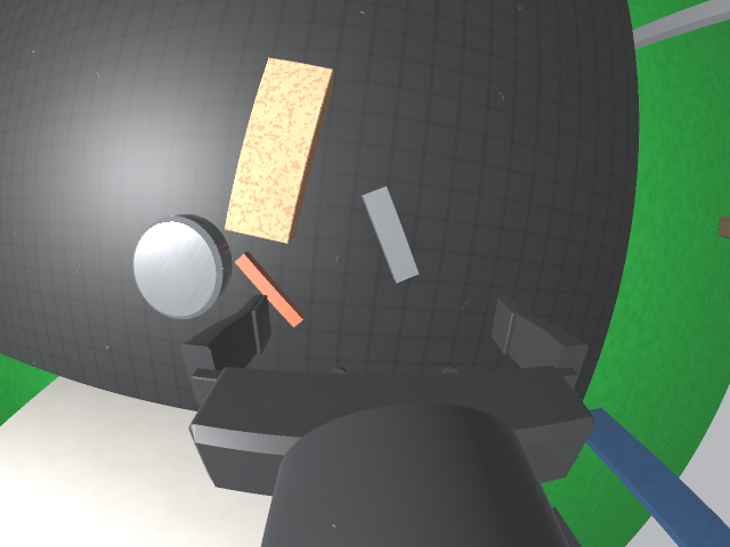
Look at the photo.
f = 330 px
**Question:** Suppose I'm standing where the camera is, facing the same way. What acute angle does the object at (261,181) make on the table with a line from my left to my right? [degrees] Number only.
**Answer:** 76

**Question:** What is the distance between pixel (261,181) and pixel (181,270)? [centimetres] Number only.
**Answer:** 10

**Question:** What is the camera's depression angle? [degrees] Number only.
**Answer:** 76

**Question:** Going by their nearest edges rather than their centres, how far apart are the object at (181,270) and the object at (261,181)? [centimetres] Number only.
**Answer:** 2

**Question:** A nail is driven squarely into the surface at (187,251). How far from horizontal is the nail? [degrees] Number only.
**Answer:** 90

